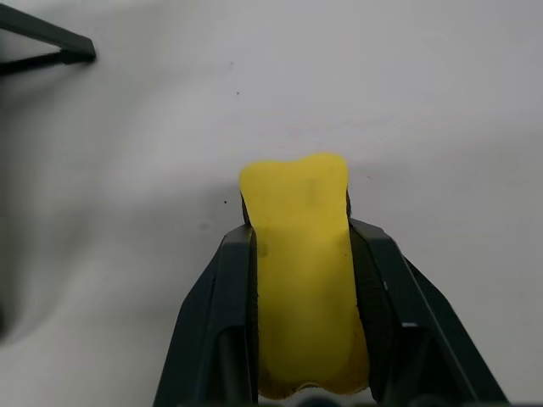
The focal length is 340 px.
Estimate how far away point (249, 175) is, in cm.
10.6
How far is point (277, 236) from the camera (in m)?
0.091
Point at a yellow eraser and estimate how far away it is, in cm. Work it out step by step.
Location: (299, 246)
Endpoints: (293, 161), (315, 385)
Span in the image = √((315 − 293)² + (385 − 161)²) = 225 px
Physical span ≈ 6.4 cm
Depth = focal length × physical span / span in the image = 340 × 6.4 / 225 = 9.7 cm
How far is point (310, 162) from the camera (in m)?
0.108
